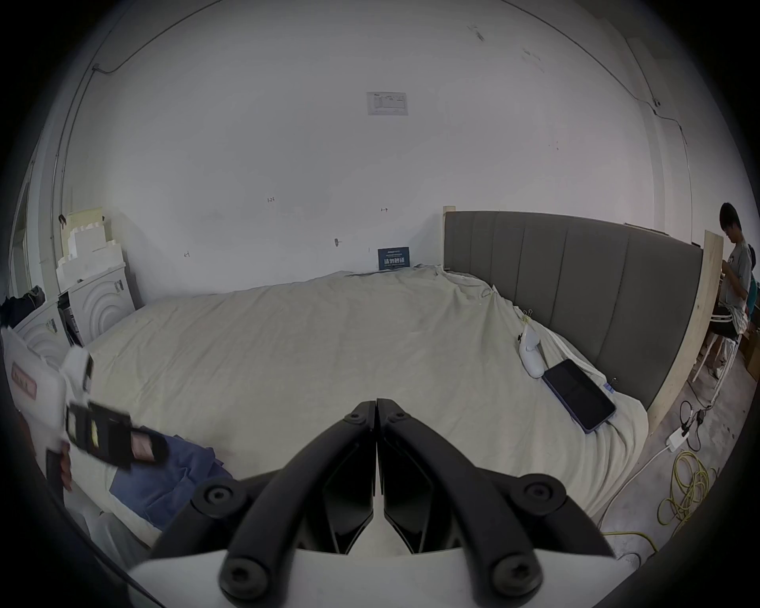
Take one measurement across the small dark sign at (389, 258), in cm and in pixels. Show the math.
True span ≈ 17.7 cm
Opposite edges: (378, 259), (409, 257)
Apparent span = √((409 − 378)² + (259 − 257)²) = 31 px
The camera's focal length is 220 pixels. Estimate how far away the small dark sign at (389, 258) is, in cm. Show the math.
Depth = focal length × true span ÷ apparent span = 220 × 17.7 ÷ 31 = 125.6 cm
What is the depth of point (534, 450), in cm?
22.5
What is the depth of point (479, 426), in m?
0.290
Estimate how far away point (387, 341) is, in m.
0.527
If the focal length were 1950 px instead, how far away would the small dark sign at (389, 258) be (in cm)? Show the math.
Depth = focal length × true span ÷ apparent span = 1950 × 17.7 ÷ 31 = 1113.4 cm
